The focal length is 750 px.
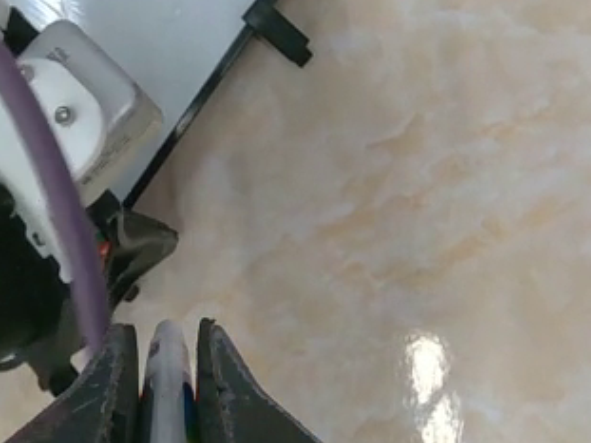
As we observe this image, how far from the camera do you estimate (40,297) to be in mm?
256

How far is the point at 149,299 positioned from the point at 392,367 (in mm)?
131

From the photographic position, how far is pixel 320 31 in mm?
367

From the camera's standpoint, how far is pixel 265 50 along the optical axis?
1.234ft

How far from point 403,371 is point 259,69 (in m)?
0.16

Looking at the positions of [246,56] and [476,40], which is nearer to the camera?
[476,40]

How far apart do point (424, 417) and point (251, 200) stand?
12.9cm

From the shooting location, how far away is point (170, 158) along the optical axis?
390mm

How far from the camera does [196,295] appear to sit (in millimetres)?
375

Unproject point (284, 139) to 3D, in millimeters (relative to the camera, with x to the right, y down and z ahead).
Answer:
(-6, -40, 367)

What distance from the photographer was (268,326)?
359 mm

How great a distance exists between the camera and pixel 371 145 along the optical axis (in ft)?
1.15

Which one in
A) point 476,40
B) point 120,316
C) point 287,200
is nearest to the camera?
point 476,40

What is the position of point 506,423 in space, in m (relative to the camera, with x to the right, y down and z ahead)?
(0.085, 0.082, 0.316)

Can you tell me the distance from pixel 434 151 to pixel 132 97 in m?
0.17

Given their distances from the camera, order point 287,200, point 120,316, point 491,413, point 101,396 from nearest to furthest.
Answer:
point 101,396, point 491,413, point 287,200, point 120,316

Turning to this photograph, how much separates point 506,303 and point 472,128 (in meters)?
0.08

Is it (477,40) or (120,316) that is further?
(120,316)

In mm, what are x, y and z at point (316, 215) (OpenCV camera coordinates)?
(9, -3, 357)

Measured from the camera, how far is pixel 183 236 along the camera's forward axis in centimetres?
38.1

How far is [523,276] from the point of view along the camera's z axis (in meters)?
0.32

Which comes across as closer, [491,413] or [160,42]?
[491,413]

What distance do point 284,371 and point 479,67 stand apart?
0.16 m
